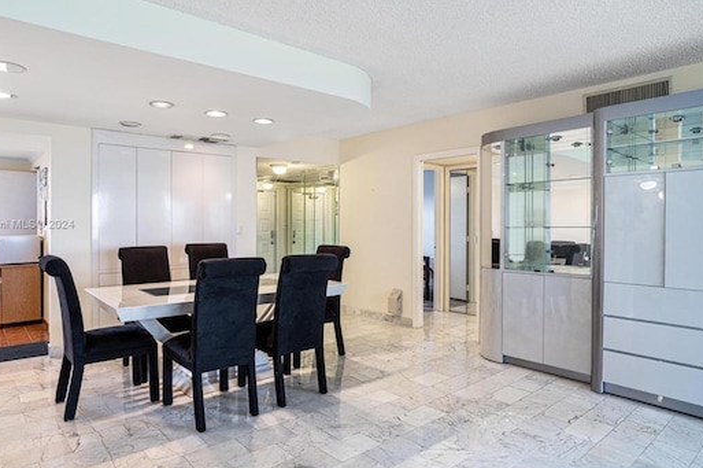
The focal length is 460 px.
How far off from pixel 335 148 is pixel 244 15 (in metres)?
4.08

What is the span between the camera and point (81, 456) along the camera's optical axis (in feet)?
8.19

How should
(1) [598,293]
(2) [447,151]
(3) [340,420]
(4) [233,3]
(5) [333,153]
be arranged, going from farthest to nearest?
(5) [333,153], (2) [447,151], (1) [598,293], (3) [340,420], (4) [233,3]

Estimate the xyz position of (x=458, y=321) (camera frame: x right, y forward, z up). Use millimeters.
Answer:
(1396, 6080, -1148)

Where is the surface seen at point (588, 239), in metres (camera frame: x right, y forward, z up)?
(1.91, 3.76, -0.04)

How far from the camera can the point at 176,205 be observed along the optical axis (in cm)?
516

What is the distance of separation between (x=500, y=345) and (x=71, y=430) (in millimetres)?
3450

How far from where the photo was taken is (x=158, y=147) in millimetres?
5001

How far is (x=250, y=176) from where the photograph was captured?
18.9 feet

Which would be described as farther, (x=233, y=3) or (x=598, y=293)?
(x=598, y=293)

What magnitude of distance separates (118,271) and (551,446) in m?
4.23

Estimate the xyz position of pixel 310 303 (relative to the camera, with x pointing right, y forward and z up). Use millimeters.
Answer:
(-311, 3421, -520)

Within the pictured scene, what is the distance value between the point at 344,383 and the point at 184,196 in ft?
9.54

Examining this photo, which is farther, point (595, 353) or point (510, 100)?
point (510, 100)

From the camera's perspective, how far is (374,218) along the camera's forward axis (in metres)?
6.18

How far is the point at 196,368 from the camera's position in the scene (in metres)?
2.84

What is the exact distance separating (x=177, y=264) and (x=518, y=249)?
3.66 meters

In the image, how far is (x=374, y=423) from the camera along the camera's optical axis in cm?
298

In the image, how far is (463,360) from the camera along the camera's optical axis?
14.3 feet

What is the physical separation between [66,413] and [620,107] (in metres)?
4.39

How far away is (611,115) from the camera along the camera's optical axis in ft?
11.4

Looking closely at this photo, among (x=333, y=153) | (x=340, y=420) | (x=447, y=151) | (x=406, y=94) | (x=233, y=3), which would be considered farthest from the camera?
(x=333, y=153)

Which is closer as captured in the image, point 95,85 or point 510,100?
point 95,85
